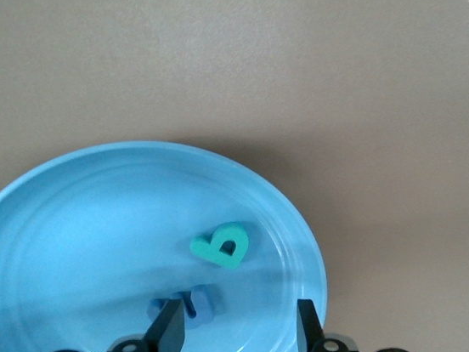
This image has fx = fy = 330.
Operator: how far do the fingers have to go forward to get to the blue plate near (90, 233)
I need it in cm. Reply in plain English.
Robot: The axial distance from the jaws to the blue plate near (90, 233) is 2.2 centimetres.
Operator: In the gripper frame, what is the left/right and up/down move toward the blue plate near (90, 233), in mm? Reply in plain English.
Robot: In the gripper's frame, pointing the fingers straight at the blue plate near (90, 233) calls for a shift of 84 millimetres left and 37 millimetres up.
